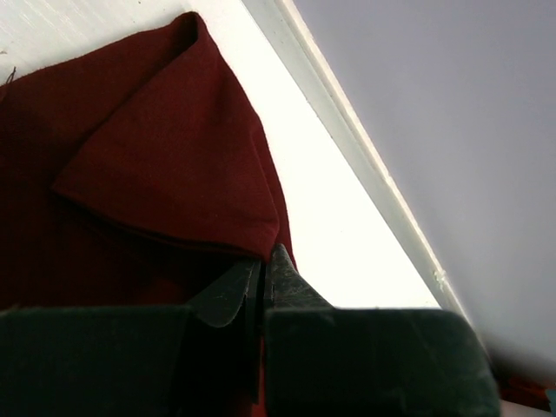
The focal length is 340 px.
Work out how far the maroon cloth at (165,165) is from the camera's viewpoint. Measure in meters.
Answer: around 0.129 m
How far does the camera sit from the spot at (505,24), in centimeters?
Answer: around 14.1 cm
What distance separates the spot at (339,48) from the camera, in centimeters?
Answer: around 19.9 cm
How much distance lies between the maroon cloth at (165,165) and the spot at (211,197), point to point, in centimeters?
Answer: around 2.2 cm
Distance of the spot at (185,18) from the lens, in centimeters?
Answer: around 13.6 cm
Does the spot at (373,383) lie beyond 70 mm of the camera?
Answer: nope
